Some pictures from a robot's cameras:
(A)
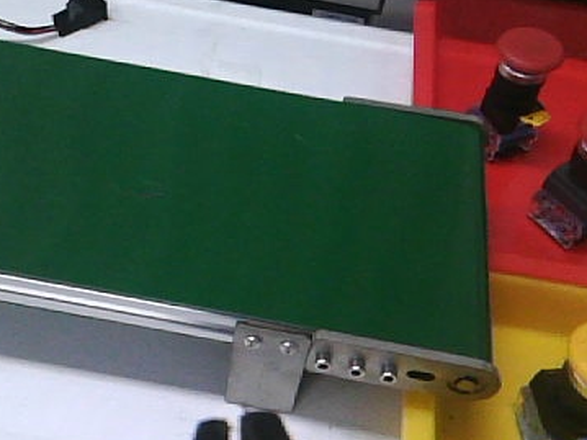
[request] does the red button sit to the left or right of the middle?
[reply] right
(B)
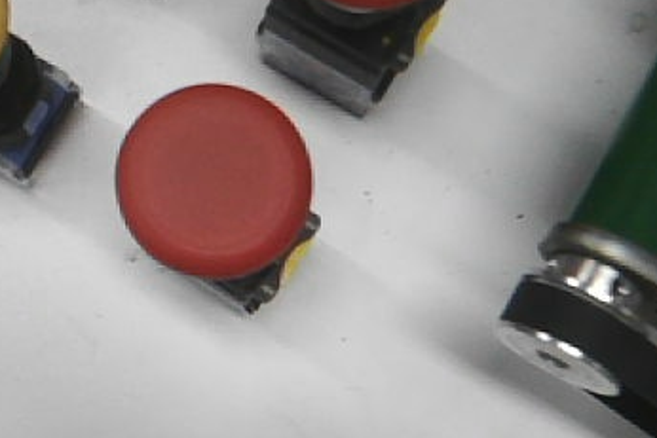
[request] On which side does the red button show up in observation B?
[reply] left
